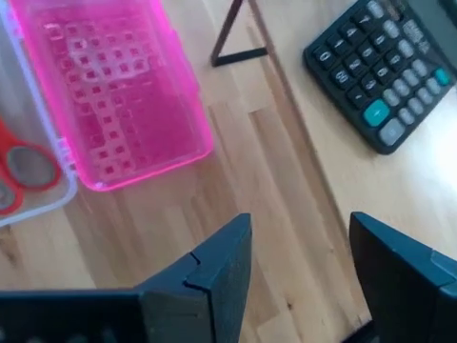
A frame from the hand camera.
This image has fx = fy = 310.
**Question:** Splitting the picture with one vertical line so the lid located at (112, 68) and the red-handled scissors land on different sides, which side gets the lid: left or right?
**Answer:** Right.

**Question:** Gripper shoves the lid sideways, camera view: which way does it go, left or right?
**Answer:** Left.

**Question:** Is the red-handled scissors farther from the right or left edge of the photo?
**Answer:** Right.

